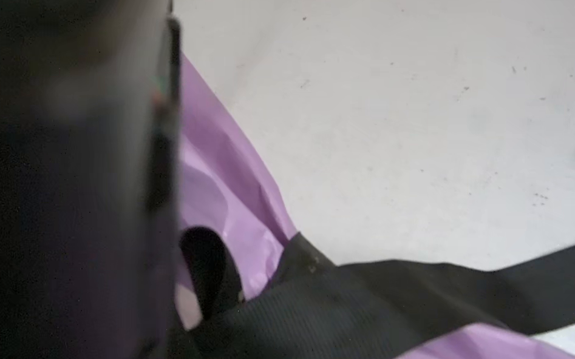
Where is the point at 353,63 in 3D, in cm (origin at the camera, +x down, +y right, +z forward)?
(-5.5, 3.4, 23.0)

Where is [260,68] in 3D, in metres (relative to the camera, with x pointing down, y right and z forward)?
(-0.055, -0.016, 0.232)

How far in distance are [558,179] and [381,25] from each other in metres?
0.119

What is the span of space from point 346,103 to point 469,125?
0.057 meters

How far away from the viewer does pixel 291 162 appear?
193mm

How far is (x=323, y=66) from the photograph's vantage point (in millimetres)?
230

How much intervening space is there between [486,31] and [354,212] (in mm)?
130

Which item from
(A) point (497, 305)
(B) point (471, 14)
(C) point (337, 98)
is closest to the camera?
(A) point (497, 305)

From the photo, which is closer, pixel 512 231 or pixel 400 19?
pixel 512 231

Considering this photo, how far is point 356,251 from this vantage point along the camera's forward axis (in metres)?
0.165

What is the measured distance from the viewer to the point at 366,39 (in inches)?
9.47

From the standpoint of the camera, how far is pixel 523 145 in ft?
0.636

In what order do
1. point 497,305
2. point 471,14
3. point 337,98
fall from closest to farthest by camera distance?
point 497,305, point 337,98, point 471,14

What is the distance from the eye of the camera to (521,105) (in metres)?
0.208

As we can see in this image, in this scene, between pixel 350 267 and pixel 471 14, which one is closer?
pixel 350 267

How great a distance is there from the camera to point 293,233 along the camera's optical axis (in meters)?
0.169

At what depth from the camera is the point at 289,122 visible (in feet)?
0.681

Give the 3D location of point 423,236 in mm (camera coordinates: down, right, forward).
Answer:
(23, 54, 168)

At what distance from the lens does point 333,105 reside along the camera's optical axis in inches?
8.38

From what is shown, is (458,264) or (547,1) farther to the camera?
(547,1)

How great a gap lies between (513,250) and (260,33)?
170mm

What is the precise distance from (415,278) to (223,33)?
17.3cm

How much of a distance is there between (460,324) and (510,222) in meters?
0.051
